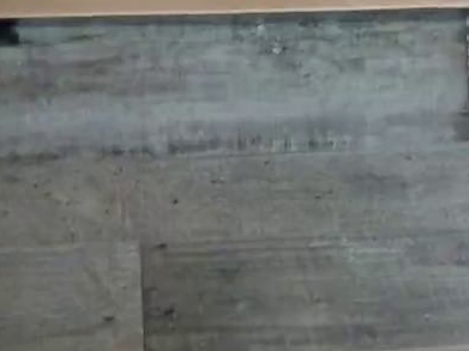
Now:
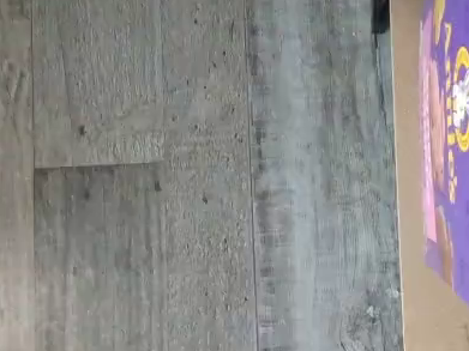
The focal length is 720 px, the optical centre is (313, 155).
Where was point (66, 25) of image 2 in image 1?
out of view
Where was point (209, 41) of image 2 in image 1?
out of view
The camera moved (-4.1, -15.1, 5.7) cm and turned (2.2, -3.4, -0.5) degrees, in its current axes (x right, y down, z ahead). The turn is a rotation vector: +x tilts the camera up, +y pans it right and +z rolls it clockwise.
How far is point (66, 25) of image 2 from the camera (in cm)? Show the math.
Same point in image 1: out of view, so can't triangulate
Estimated depth ≈ 43.2 cm
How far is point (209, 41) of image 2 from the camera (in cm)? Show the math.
Same point in image 1: out of view, so can't triangulate
Estimated depth ≈ 42.6 cm
